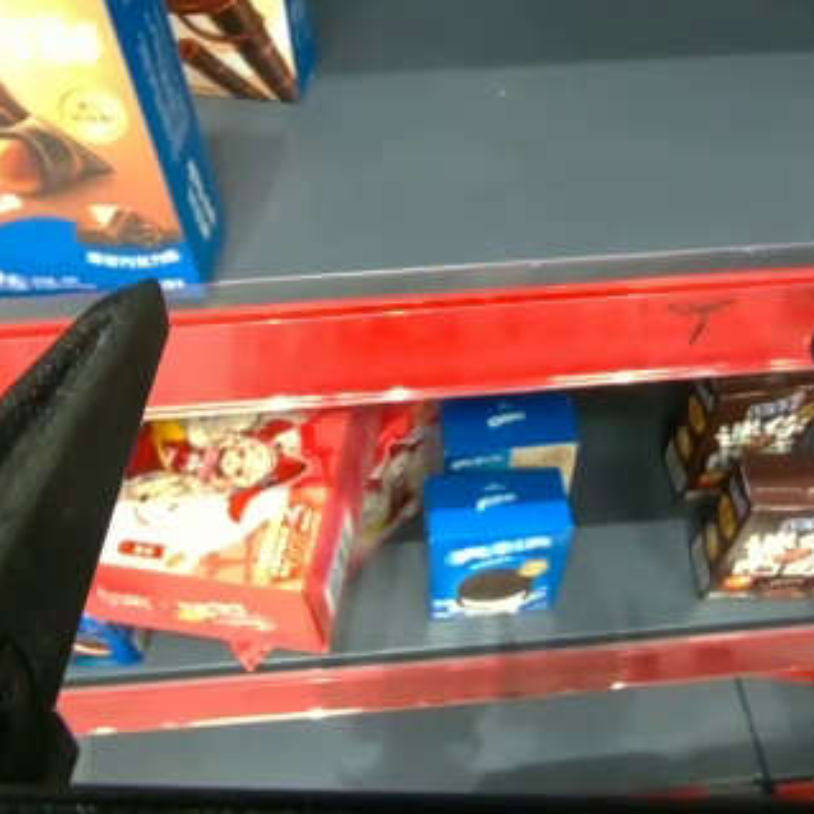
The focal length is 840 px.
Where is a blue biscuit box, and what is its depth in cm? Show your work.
Position in the image: (501, 511)
Edge pixels: (430, 547), (570, 537)
Size in pixels = √((570 − 430)² + (547 − 537)²) = 140 px
True size ≈ 9.5 cm
Depth = focal length × true size ÷ size in pixels = 840 × 9.5 ÷ 140 = 57.0 cm
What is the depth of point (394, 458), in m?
0.608
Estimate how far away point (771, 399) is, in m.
0.595
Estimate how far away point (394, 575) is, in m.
0.666
